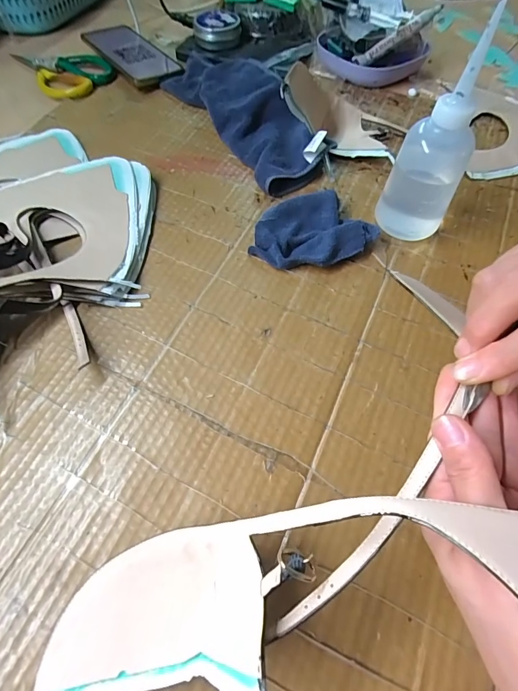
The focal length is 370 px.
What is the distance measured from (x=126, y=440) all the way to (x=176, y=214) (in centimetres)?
24.0

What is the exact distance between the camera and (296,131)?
0.430m

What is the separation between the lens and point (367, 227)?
13.90 inches

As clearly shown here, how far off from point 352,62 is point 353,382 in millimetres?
451

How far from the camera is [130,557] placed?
0.754 ft

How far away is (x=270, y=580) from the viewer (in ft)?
0.588

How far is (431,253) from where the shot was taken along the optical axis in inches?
14.29

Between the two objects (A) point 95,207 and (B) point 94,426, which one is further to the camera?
(A) point 95,207

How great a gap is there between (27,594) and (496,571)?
256 mm

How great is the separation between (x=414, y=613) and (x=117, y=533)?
19.1cm

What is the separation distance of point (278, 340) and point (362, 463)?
0.386ft

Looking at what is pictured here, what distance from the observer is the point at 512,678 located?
5.27 inches

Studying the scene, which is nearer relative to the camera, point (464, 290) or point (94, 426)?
point (94, 426)

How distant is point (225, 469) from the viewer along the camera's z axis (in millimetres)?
261

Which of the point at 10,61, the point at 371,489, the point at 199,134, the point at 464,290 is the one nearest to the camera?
the point at 371,489

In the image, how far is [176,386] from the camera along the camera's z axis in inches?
11.48

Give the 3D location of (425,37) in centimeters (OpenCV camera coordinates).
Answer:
(22.7, -42.1, 49.8)

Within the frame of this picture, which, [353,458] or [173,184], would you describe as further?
[173,184]

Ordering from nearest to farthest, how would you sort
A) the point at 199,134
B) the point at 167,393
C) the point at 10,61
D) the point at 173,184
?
the point at 167,393
the point at 173,184
the point at 199,134
the point at 10,61

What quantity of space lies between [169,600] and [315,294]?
255 millimetres

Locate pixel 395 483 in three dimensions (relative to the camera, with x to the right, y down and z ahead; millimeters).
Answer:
(96, 97, 256)

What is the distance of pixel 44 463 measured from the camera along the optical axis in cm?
26.2

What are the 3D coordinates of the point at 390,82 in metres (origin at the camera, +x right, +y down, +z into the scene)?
(0.182, -0.365, 0.508)
